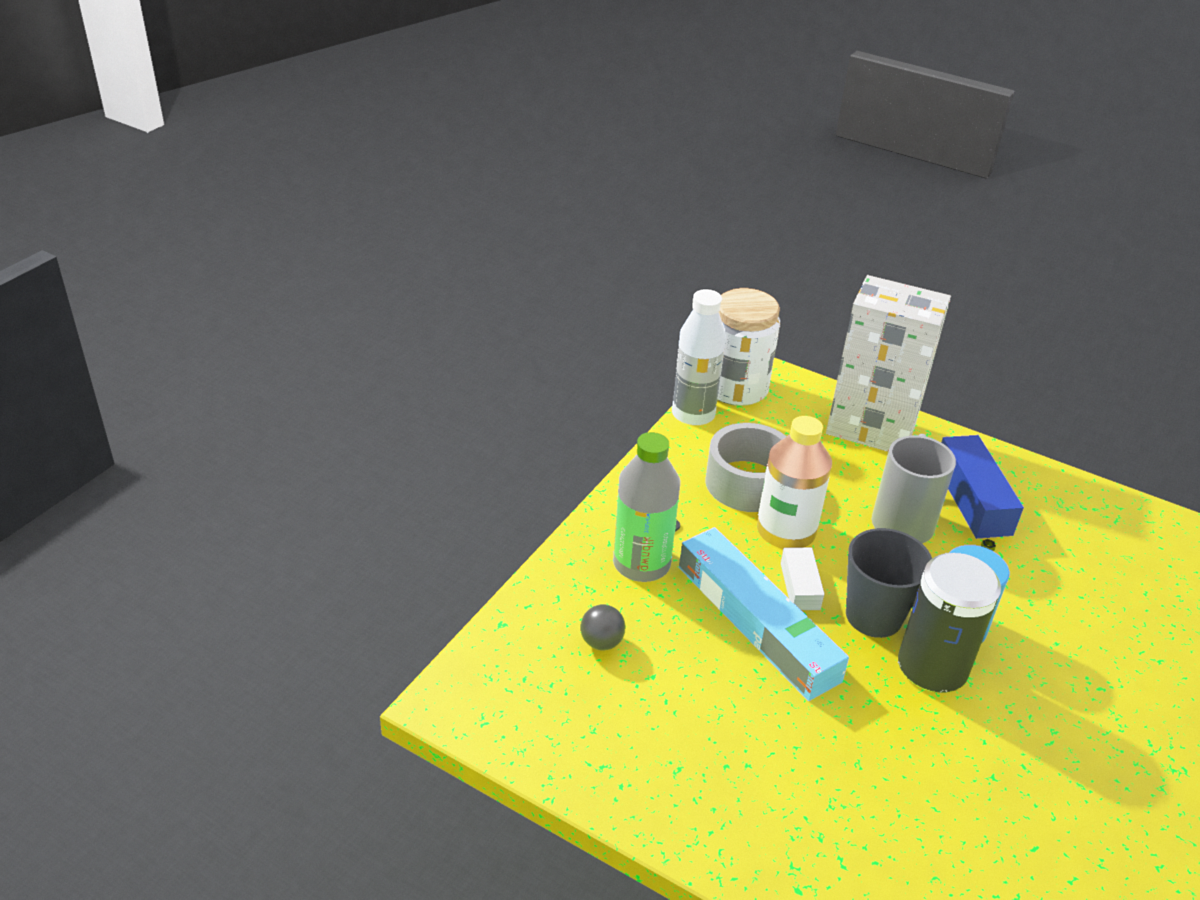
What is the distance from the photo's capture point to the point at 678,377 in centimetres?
136.0

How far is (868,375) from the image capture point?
4.308 feet

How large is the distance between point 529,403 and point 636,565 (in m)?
1.334

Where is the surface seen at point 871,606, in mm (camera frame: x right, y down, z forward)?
(253, 146, 1113)

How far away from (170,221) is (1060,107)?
2.702 m

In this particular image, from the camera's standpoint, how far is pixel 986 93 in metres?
3.238

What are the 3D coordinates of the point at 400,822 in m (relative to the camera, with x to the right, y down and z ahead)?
(-0.286, 0.534, 1.712)

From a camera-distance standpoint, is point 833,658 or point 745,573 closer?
point 833,658

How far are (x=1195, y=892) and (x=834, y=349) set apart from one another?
5.986ft

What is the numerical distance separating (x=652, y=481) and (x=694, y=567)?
11.5 cm

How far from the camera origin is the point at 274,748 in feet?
5.900

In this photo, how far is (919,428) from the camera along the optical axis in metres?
1.399

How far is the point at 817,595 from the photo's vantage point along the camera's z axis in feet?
3.792

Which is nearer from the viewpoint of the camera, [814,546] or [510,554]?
[814,546]

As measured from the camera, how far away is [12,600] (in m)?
2.000

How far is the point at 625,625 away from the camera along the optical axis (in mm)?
1108

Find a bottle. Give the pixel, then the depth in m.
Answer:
(699, 361), 1.327 m

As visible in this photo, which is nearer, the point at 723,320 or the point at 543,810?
the point at 543,810
